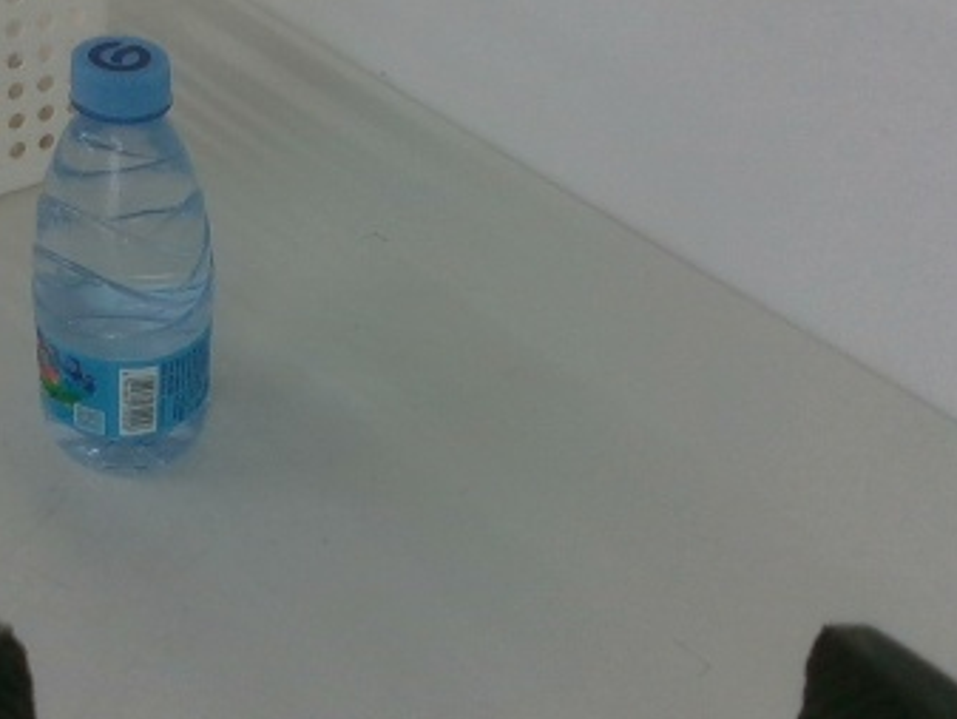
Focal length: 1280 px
Q1. To push the bottle near <123, 254> out of the shot without it ever being centred, should the camera turn left or right?
A1. right

Q2. When the bottle near <123, 254> is dragged toward the photo's centre, which side of it leads, right or left?
A2. right

